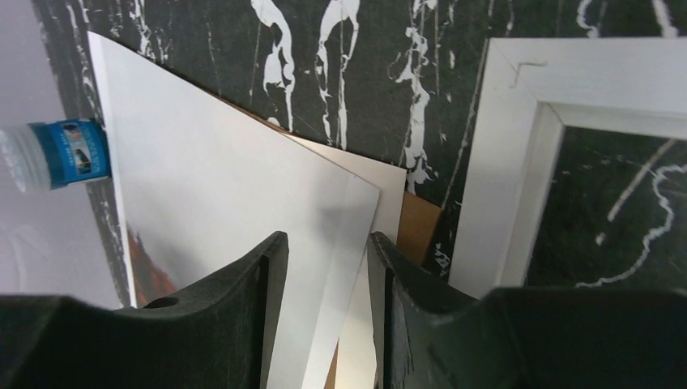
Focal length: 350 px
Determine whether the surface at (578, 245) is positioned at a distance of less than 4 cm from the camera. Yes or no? No.
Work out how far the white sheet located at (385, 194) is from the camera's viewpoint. That's 14.5 cm.
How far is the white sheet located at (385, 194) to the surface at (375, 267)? Around 3.8 cm.
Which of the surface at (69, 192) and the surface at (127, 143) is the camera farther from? The surface at (69, 192) is the farther one.
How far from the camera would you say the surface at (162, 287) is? I'd estimate 35.3 cm.
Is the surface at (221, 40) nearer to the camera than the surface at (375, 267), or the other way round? The surface at (375, 267) is nearer the lens.
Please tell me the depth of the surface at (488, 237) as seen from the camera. 12.2 cm from the camera.
